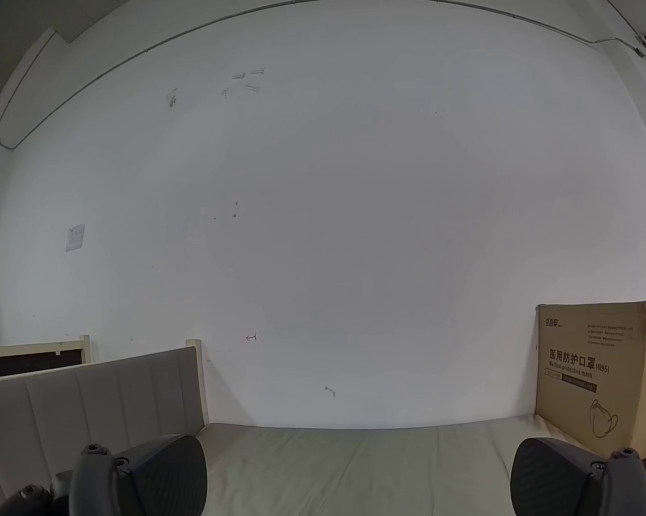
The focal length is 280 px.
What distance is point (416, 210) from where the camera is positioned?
1.154 meters

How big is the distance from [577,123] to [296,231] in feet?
5.615

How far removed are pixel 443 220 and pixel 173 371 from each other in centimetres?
125.3

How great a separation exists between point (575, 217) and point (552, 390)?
2.790ft

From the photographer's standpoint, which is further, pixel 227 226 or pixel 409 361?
pixel 227 226

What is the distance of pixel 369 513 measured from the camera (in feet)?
1.510

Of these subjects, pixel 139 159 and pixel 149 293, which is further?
pixel 139 159

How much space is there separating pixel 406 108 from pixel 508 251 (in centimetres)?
84.2

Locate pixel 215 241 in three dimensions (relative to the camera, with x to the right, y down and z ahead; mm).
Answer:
(-497, -89, 1273)

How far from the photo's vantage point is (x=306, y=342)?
3.689 feet

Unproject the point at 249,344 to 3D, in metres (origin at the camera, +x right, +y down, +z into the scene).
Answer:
(-0.324, 0.363, 1.161)

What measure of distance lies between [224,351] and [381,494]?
0.886 metres

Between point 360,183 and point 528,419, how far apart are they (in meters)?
1.262

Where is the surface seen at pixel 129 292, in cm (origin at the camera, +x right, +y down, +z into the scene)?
(-105.0, 14.3, 131.0)

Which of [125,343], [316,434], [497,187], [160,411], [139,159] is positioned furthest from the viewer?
[139,159]

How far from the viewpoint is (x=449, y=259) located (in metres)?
1.094

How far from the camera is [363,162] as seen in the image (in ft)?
4.043

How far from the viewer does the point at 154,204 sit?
1.380 m

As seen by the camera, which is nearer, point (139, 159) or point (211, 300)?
point (211, 300)

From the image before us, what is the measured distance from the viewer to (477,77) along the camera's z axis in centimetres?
124.2

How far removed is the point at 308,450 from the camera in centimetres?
82.6

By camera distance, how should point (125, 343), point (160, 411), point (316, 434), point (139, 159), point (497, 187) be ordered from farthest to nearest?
point (139, 159)
point (125, 343)
point (497, 187)
point (316, 434)
point (160, 411)

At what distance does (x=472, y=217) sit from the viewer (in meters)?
1.110
